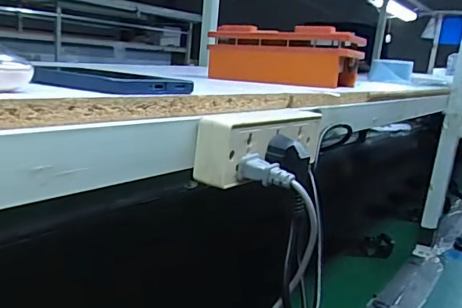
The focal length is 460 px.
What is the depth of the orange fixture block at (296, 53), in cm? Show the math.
Edges: (207, 48), (364, 58)
True size ≈ 27.4 cm
Size in the image = √((364 - 207)² + (58 - 48)²) = 157 px
Distance from the camera = focal length × true size / size in the image = 460 × 27.4 / 157 = 80.3 cm
